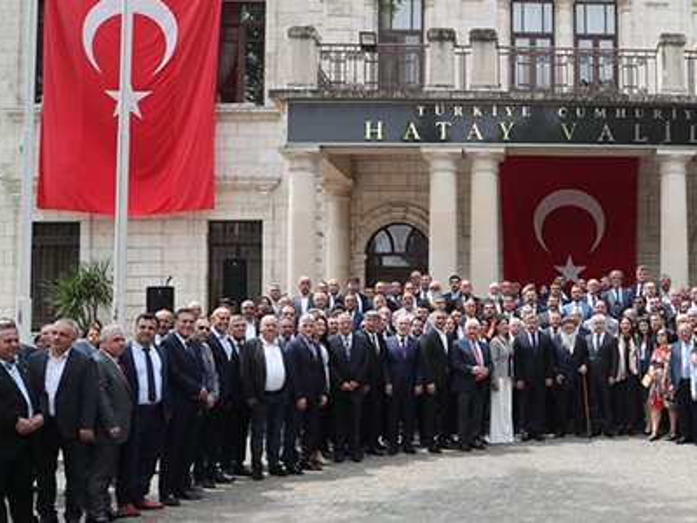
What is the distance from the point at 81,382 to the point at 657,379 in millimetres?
7482

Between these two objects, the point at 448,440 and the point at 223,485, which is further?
the point at 448,440

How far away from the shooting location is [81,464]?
8368mm

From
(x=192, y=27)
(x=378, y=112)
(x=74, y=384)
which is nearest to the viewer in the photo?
(x=74, y=384)

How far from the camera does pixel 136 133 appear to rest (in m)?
21.6

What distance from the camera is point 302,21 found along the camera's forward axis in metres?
22.2

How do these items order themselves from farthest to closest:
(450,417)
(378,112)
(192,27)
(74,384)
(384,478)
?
(192,27) → (378,112) → (450,417) → (384,478) → (74,384)

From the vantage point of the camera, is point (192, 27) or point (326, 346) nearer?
point (326, 346)

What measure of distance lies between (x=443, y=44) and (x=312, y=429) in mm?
8550

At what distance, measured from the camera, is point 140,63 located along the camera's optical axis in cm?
2140

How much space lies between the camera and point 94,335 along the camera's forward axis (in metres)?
9.97

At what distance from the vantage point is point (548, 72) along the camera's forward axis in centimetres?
2047

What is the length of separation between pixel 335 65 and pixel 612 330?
320 inches

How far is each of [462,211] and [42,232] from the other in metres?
8.64

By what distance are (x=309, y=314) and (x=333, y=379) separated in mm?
752

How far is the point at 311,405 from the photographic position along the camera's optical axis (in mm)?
11237

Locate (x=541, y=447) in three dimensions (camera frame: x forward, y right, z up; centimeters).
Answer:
(1256, 226, -223)

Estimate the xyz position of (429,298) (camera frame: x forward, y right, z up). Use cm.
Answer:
(1488, 110, -52)

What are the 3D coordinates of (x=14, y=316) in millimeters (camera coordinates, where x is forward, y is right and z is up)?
(23617, -6617, -1118)

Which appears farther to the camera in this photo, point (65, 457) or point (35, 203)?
point (35, 203)

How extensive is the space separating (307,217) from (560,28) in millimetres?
7131

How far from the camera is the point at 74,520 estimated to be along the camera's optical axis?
8.37m

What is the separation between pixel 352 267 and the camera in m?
21.8
